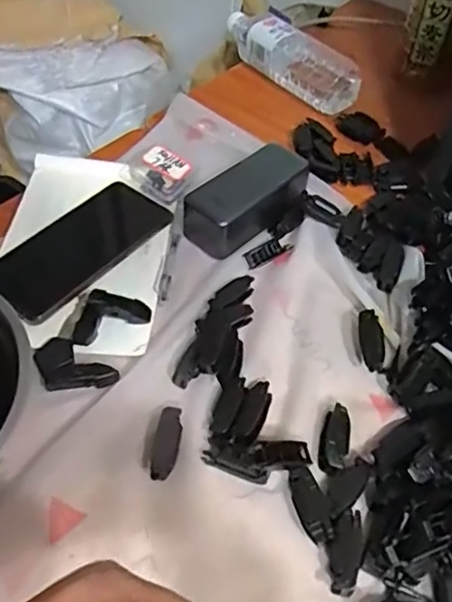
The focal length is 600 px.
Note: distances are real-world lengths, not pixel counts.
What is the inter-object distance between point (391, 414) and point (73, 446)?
0.24 meters

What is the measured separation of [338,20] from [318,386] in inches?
22.91

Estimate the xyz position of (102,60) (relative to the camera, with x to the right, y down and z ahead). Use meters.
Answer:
(-0.234, -0.459, 1.108)

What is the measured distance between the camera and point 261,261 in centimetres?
54.4

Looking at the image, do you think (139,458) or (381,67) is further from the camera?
(381,67)

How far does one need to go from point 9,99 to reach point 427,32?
798mm

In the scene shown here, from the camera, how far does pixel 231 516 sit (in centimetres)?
41.1

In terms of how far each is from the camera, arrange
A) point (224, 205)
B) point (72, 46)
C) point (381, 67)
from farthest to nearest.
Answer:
point (72, 46) → point (381, 67) → point (224, 205)

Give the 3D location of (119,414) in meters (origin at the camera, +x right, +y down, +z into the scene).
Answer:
(-0.078, 0.082, 0.448)

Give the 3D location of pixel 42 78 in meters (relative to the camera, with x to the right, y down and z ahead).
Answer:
(-0.339, -0.411, 1.080)

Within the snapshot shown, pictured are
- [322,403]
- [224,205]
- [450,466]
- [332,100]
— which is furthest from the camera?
[332,100]

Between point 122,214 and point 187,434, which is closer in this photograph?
point 187,434

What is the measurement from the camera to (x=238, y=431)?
43.7 cm

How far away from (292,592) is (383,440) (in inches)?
4.83

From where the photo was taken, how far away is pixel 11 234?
0.54m

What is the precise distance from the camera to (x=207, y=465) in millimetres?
428

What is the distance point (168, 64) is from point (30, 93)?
0.978 feet

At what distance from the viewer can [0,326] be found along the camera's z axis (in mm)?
460

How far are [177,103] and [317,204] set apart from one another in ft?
0.66

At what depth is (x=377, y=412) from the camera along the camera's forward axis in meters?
0.46

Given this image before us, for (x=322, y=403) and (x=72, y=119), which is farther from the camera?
(x=72, y=119)

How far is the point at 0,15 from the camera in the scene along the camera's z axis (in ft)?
3.30

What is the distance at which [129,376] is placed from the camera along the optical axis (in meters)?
0.46
